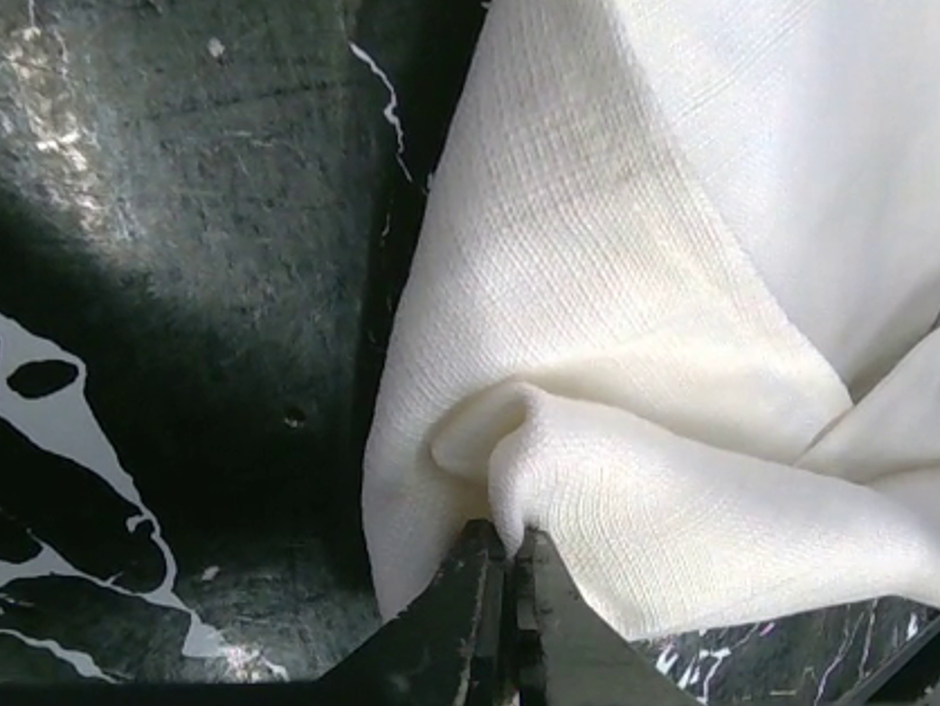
Prompt: How far apart are the fingertips and the cloth located at column 765, row 109? (in cm)
Response: 9.4

